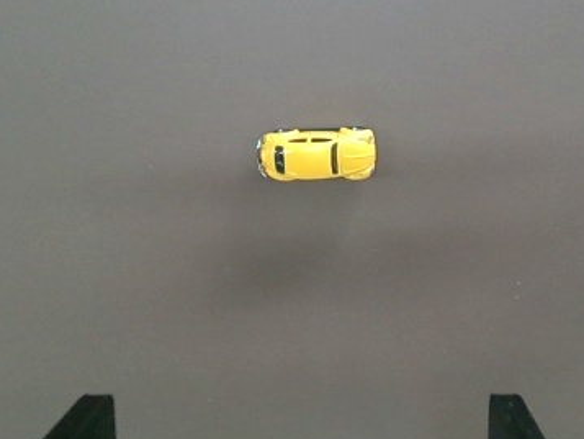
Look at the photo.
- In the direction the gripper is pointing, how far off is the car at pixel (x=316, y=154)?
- Something like 41.3 cm.
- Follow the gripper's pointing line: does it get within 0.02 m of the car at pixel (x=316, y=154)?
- No
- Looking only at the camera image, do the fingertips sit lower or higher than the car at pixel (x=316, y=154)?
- The fingertips are lower in the camera image.
